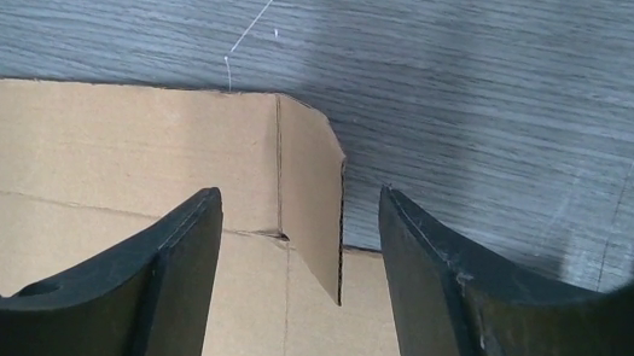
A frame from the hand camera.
**Question:** What is the current distance between the fingertips and the cardboard @ (45, 174) (cm)?
**Answer:** approximately 15.0 centimetres

